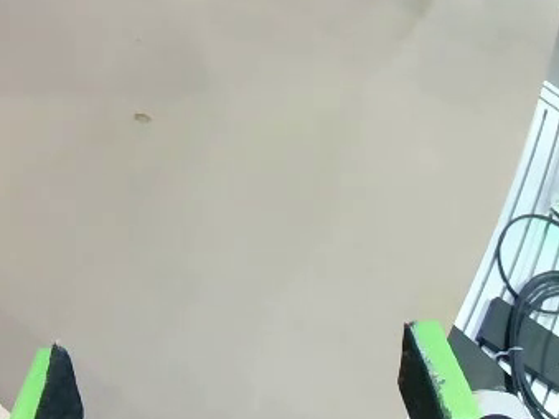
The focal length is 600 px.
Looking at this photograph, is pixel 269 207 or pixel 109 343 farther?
pixel 269 207

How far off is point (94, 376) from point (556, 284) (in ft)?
1.971

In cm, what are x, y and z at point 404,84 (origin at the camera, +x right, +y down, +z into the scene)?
(14.2, -13.7, 64.8)

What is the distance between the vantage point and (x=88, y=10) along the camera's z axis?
1.985 ft

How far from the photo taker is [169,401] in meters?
0.464

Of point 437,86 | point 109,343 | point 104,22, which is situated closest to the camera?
point 109,343

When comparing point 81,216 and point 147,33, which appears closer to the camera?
point 81,216

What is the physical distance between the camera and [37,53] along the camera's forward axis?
0.570 metres

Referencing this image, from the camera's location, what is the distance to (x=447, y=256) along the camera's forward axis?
0.572 meters

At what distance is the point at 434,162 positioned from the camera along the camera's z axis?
2.017 feet

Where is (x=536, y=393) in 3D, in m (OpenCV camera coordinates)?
(0.326, 0.230, 0.680)

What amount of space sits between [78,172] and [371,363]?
317 millimetres

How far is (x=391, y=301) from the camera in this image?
1.774ft

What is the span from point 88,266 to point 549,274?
59.0 cm

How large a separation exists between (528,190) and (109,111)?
1.942 ft

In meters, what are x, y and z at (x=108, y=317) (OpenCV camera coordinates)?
(-0.142, 0.092, 0.481)

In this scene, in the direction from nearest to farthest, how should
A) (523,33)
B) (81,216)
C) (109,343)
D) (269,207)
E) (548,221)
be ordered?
(109,343) → (81,216) → (269,207) → (523,33) → (548,221)

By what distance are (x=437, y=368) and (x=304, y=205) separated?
1.453ft

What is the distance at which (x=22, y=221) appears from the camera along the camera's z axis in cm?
49.7

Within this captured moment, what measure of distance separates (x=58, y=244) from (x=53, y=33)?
24.1 cm

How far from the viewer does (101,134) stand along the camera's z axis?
54.7 cm

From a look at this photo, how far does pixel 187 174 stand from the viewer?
55.0 centimetres

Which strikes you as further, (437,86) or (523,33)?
(523,33)
